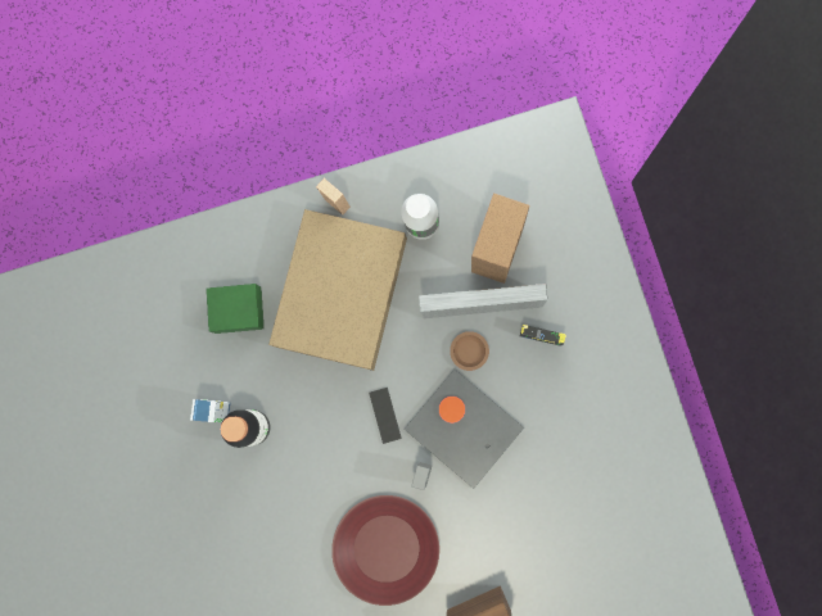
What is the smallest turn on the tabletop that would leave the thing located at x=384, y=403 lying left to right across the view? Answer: About 74°
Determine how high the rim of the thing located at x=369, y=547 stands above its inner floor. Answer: About 1.2 cm
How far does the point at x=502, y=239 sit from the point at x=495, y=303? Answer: About 8.6 cm
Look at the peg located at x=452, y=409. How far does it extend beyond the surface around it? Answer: About 0.9 cm
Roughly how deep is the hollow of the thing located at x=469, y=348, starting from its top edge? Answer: About 0.9 cm
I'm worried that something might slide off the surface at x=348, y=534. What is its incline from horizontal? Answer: About 25°
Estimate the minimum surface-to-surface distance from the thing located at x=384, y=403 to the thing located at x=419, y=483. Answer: About 4.0 cm
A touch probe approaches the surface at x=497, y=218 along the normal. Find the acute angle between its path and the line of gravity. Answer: About 0°
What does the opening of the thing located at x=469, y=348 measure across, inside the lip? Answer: About 4.2 cm
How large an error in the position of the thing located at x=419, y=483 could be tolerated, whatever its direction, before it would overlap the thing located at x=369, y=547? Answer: About 2.3 cm
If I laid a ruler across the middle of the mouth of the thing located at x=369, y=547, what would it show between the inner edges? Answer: About 13.5 cm
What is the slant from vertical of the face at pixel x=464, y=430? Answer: About 90°
